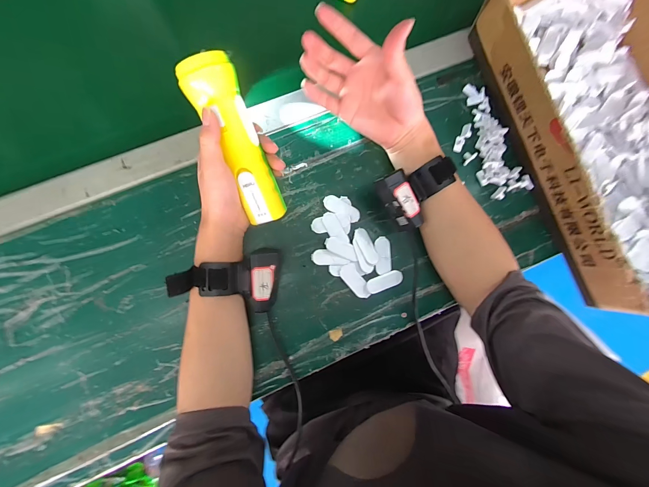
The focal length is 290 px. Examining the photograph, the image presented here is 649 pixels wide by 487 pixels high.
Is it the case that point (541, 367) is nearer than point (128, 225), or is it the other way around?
point (541, 367)

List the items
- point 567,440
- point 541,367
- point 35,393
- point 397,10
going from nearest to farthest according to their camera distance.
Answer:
point 567,440, point 541,367, point 35,393, point 397,10

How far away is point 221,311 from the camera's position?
12.31 inches

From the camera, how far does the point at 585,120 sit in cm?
39.3

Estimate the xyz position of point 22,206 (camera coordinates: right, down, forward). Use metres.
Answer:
(-0.351, -0.043, 0.336)

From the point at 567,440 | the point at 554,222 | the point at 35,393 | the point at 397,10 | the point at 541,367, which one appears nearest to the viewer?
the point at 567,440

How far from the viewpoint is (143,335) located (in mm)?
343

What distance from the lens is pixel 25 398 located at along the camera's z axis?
1.078ft

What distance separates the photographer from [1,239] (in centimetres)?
33.2

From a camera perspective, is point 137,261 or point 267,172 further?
point 137,261

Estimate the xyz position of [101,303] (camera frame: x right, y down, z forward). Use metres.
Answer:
(-0.262, 0.070, 0.340)

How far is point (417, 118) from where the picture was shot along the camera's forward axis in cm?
32.4

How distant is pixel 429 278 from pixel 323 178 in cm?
19.2

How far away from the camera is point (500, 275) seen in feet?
1.057

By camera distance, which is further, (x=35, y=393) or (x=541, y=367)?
(x=35, y=393)

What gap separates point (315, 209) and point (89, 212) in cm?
26.9

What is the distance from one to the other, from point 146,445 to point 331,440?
0.249m

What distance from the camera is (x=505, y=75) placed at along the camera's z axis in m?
0.362

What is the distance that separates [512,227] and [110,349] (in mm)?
537

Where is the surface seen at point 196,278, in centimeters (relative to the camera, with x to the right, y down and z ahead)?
(-13.2, 3.6, 29.8)

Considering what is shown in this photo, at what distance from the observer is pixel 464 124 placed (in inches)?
15.50

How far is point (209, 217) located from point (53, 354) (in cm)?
25.0

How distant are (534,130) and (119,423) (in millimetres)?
608
